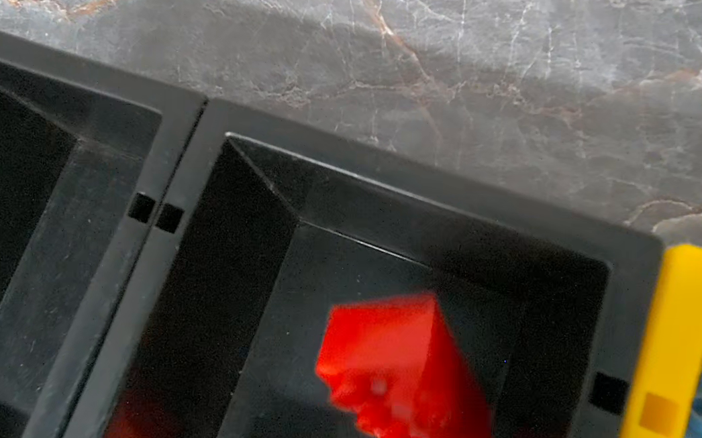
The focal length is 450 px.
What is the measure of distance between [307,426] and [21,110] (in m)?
0.17

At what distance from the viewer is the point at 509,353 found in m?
0.17

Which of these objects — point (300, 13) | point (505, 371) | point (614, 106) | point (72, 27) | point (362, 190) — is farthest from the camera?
point (72, 27)

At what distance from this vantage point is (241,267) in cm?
15.3

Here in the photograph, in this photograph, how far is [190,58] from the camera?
0.23m

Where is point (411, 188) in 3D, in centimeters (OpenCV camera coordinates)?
(1.5, -0.7, 11.1)

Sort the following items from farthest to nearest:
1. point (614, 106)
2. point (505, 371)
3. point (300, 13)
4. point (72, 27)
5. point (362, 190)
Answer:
1. point (72, 27)
2. point (300, 13)
3. point (614, 106)
4. point (505, 371)
5. point (362, 190)

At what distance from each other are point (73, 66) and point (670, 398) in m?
0.18

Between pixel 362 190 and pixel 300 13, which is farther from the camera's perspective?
pixel 300 13

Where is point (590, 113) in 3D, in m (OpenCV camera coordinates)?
(0.100, -0.041, 0.190)

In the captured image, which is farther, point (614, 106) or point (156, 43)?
point (156, 43)

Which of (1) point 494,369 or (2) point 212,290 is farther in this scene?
(1) point 494,369

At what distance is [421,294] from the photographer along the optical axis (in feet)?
0.59

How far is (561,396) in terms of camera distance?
0.11 metres

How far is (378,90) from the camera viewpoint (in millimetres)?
208

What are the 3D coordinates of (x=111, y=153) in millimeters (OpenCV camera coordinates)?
(-115, -29, 217)

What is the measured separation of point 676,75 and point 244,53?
0.630ft

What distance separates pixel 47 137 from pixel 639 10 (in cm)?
26.8

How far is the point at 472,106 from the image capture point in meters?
0.20

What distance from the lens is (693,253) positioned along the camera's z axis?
98 mm

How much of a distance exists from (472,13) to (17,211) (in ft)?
0.73

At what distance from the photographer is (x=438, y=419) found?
0.12 meters

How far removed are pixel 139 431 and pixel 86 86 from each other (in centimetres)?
9.5
